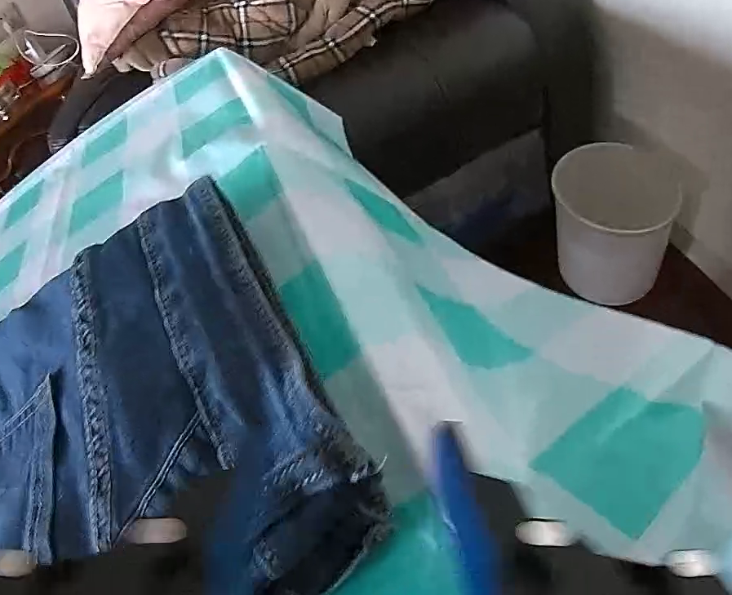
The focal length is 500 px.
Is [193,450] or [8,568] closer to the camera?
[8,568]

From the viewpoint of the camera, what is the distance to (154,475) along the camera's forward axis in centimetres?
15.6

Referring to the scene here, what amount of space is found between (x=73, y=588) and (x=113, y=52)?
70.1 cm

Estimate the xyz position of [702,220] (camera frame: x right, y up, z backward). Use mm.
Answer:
(616, 145, -766)

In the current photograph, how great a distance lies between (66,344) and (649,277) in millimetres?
900

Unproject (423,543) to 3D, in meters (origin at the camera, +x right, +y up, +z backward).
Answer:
(0.018, -0.075, -0.141)

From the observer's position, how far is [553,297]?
290mm

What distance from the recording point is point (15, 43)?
3.492ft

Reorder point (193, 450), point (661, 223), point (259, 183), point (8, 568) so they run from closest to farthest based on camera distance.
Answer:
1. point (8, 568)
2. point (193, 450)
3. point (259, 183)
4. point (661, 223)

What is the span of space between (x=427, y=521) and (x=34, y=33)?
1446mm

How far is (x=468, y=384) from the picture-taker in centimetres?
19.6

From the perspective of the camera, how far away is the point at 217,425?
0.159 metres

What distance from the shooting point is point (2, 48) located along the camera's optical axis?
104.9 centimetres

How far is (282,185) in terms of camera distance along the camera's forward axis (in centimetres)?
26.8

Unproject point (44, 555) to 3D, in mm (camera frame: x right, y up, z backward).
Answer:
(-127, -101, -150)

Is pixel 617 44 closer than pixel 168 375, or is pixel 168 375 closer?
pixel 168 375

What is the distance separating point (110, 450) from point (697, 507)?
0.218 metres

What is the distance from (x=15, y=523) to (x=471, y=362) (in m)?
0.223

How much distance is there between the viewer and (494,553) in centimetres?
7.5

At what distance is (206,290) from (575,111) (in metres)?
0.814

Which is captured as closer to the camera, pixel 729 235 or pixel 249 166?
pixel 249 166

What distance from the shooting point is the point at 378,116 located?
2.212 feet

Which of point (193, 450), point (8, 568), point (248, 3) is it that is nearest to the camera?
point (8, 568)
